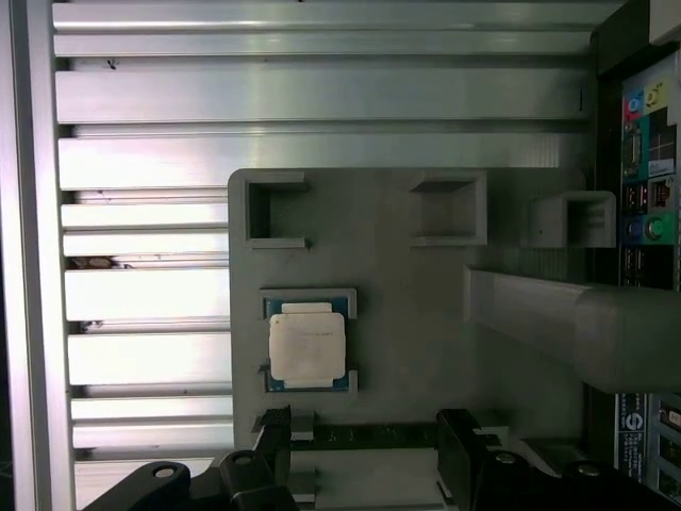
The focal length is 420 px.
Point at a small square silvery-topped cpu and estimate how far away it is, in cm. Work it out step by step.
Position in the image: (309, 332)
Edges: (307, 303), (307, 388)
Size in pixels = 388 - 303 = 85 px
Physical size ≈ 4.9 cm
Depth = focal length · physical size / size in pixels = 420 · 4.9 / 85 = 24.2 cm
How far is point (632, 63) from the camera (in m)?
0.222
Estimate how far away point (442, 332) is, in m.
0.256
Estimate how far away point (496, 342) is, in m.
0.258
